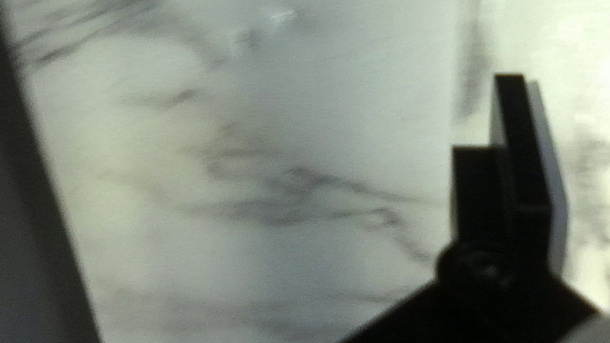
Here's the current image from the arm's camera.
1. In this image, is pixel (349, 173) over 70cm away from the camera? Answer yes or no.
No.
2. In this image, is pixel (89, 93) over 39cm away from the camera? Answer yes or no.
No.
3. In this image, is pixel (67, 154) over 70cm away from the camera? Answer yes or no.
No.
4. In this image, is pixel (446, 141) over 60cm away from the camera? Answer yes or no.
No.
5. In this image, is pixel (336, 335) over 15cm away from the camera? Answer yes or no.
Yes.
